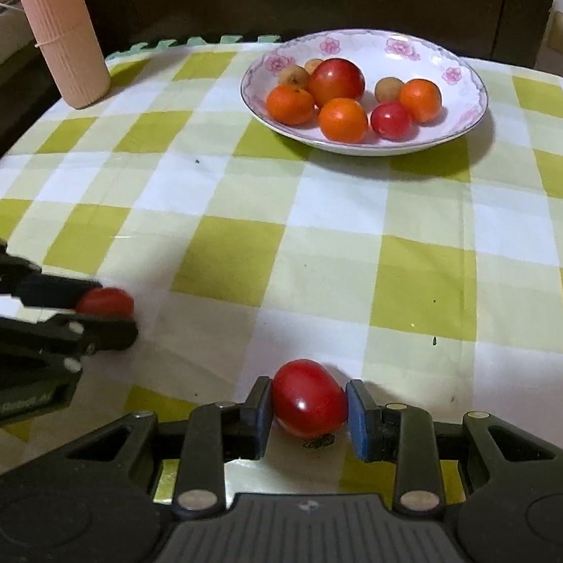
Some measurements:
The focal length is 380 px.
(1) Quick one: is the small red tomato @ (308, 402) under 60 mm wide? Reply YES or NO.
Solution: YES
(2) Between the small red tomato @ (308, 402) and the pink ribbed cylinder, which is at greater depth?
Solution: pink ribbed cylinder
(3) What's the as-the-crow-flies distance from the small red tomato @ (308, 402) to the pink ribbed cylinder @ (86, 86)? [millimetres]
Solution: 383
